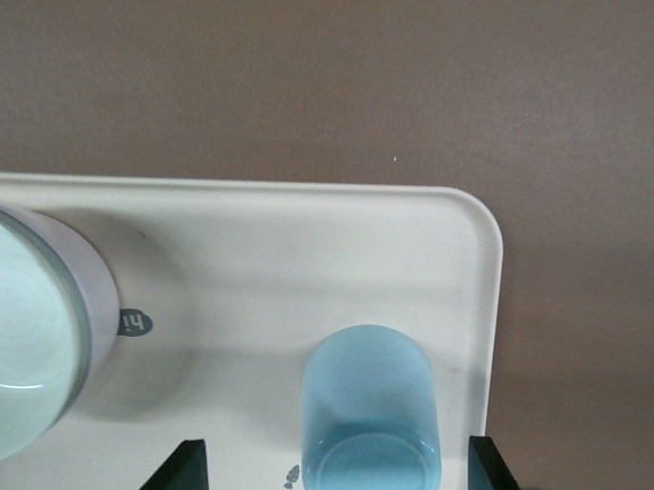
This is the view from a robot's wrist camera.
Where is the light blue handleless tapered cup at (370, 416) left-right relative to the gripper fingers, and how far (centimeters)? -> From here, 1.1 cm right.
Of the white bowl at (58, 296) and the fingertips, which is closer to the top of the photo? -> The white bowl at (58, 296) is closer to the top edge than the fingertips.
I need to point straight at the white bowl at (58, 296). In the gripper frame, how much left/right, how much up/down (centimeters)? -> You'd move 11.6 cm left and 5.4 cm up.
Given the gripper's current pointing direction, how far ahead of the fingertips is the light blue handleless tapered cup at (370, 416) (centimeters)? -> It's 0.7 cm.
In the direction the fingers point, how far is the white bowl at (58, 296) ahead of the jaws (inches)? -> About 0.8 in.
